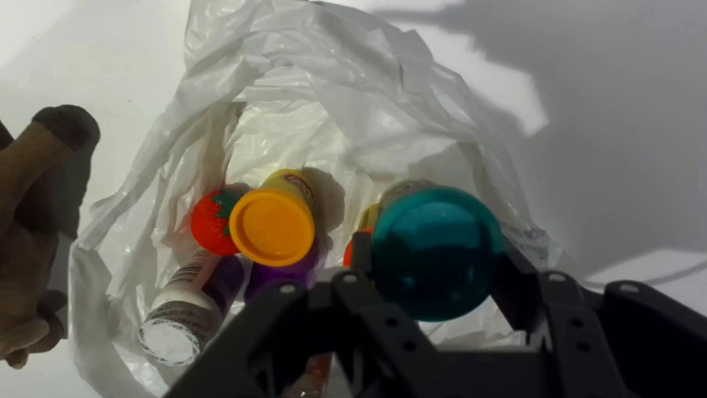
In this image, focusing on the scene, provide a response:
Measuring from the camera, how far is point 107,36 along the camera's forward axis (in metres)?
0.255

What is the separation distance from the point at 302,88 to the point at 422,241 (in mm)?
134

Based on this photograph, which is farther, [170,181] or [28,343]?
[28,343]

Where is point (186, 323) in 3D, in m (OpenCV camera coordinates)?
(-0.102, 0.074, 0.246)

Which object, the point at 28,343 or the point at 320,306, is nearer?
the point at 320,306

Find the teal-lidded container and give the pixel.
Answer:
(437, 243)

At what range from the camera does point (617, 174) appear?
0.873 feet

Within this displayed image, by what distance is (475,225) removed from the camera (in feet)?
0.487

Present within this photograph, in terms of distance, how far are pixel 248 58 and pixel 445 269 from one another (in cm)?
14.9

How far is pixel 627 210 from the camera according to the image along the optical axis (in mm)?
276

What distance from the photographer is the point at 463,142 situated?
21.9 cm

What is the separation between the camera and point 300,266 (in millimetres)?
271

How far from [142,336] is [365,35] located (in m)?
0.218

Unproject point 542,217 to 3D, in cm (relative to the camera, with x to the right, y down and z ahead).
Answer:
(13.1, 1.1, 28.4)

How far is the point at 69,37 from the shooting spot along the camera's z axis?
0.257m

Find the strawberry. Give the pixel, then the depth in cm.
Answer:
(212, 226), 26.4 cm

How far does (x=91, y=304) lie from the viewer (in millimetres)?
260

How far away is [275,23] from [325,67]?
0.030m

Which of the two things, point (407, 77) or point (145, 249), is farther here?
point (145, 249)
